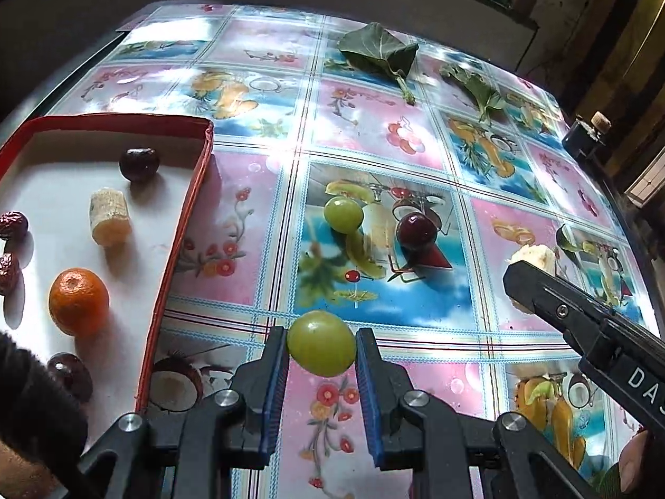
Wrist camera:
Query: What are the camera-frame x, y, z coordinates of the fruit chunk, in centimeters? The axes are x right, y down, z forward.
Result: [-12.4, -2.1, 16.0]
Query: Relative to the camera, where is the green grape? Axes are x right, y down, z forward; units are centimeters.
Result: [0.0, 3.2, 11.4]
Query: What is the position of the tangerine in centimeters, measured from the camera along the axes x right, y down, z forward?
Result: [-12.1, 2.4, 12.7]
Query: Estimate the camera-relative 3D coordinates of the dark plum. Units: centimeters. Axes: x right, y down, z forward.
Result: [6.1, -1.3, 20.7]
